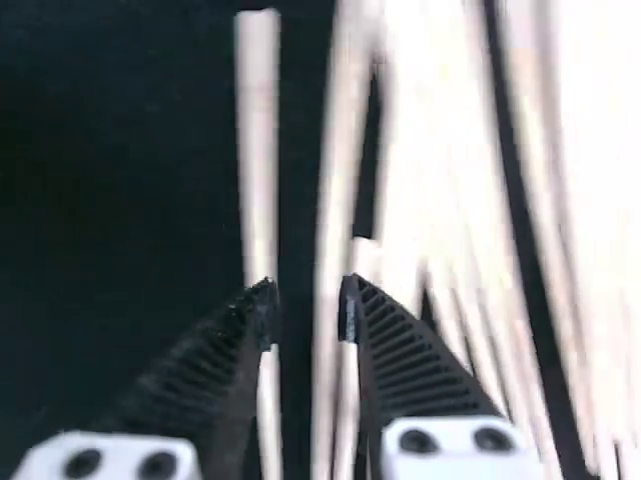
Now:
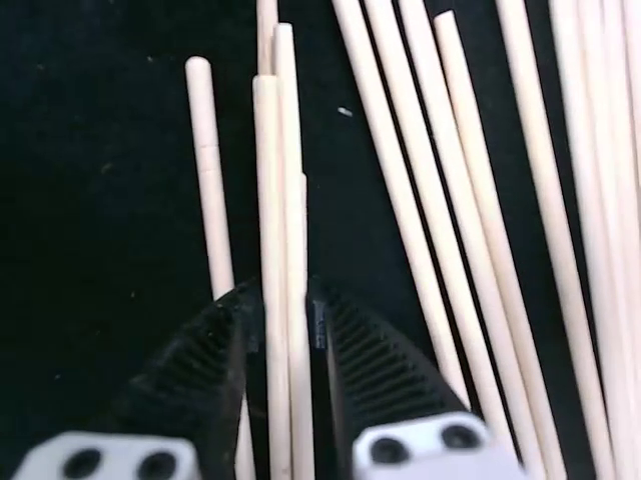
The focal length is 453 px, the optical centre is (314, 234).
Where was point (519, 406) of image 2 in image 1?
[502, 337]
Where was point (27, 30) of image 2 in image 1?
out of view
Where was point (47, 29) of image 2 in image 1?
out of view
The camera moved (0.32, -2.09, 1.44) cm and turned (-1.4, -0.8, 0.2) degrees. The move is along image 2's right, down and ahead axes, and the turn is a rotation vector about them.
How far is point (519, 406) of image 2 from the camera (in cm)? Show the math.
In image 1: (502, 337)
Lens distortion: small
Corrected for the turn = (502, 337) rotated by (1.4, 0.8, -0.2) degrees = (509, 325)
Disparity in y = 325 − 406 = -81 px
Pixels from centre = 325 − 234 = 91 px
Depth = (focal length × move down − pixels from centre × move ahead) / disparity = (453 × (-2.09) − 91 × 1.44) / (-81) = (-946.77 − 131.04) / (-81) = -1077.81 / (-81) = 13.3 cm
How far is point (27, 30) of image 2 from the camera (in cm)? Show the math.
In image 1: out of view, so can't triangulate
Depth ≈ 10.9 cm
